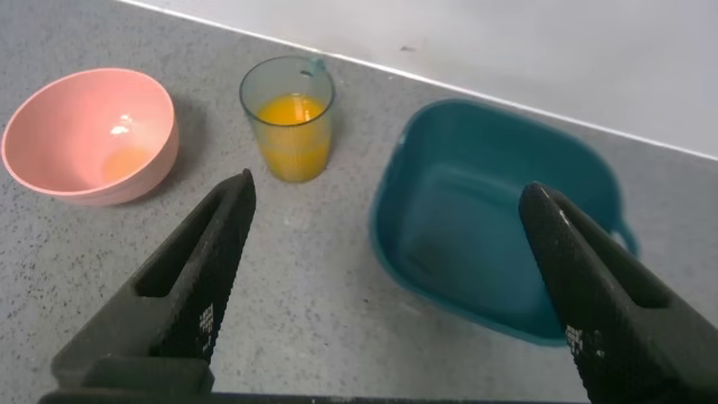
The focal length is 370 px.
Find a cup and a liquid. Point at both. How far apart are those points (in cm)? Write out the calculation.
Cup: pixel (287, 84), depth: about 36.4 cm
Liquid: pixel (128, 158), depth: about 39.5 cm
Offset in the image plane: about 19.4 cm
Depth offset = 39.5 - 36.4 = 3.1 cm
Total distance = sqrt(offset in the image plane^2 + depth offset^2) = sqrt(19.4^2 + 3.1^2) = 19.6 cm
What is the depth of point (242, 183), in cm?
11.2
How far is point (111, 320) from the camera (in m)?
0.070
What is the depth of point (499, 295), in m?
0.360
